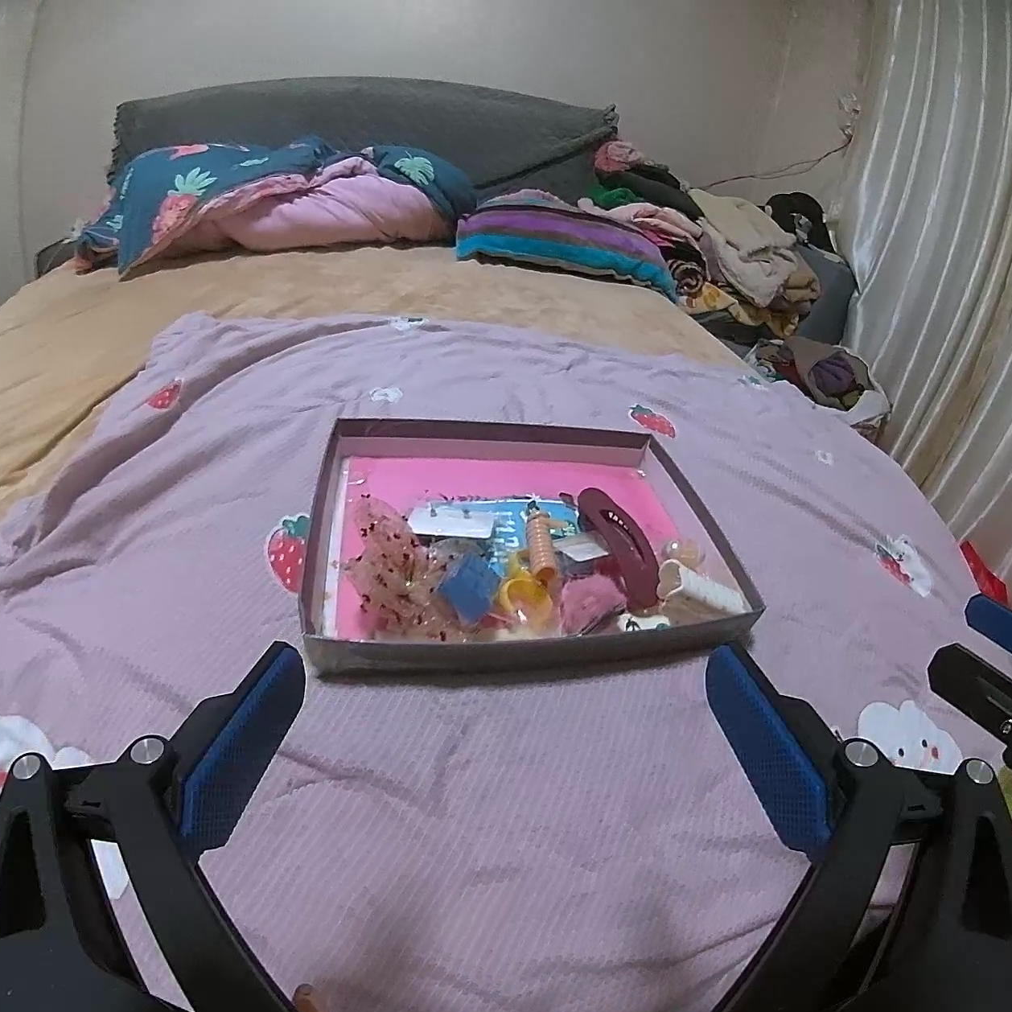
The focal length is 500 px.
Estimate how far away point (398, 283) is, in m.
0.888
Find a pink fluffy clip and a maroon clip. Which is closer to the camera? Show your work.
Pink fluffy clip: pixel (594, 597), depth ≈ 30.5 cm
Maroon clip: pixel (616, 528), depth ≈ 37.3 cm
Comparison: 30.5 < 37.3
Closer: pink fluffy clip
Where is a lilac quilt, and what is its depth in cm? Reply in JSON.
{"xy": [523, 858], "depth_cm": 20.3}
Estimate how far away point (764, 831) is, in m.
0.219
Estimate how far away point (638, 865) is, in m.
0.204
